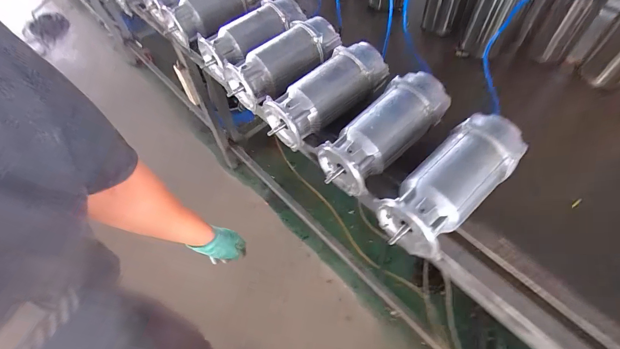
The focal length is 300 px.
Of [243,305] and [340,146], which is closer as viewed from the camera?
[340,146]

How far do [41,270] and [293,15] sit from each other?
0.82 m

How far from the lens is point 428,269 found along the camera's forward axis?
1.29m

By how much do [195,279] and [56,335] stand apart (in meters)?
1.16

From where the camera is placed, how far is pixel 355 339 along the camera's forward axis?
1.23 meters

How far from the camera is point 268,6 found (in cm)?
85.9

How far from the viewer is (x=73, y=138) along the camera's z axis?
260 mm

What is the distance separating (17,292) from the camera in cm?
18.5

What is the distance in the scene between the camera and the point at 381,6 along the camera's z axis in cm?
110.4

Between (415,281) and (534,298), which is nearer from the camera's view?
(534,298)

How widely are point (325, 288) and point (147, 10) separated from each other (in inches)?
50.56

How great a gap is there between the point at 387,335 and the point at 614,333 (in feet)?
2.81

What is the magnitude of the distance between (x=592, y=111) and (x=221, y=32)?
3.429 ft

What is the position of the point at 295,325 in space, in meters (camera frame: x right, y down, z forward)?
(-0.061, 0.632, 1.263)

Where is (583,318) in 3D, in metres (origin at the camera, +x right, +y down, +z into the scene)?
(0.460, 0.241, 0.506)

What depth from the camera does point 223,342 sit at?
1.21 m

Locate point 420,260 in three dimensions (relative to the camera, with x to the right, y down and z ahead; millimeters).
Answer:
(481, 374, 1308)

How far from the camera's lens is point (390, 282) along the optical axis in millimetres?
1311

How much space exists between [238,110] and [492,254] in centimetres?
138.7

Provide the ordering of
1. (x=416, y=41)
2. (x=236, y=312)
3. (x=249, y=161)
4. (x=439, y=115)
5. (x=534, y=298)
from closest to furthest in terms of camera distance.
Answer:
(x=534, y=298) < (x=439, y=115) < (x=416, y=41) < (x=236, y=312) < (x=249, y=161)

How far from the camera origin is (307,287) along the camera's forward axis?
52.52 inches

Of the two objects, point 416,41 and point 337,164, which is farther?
point 416,41

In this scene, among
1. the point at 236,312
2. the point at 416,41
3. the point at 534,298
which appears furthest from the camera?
the point at 236,312
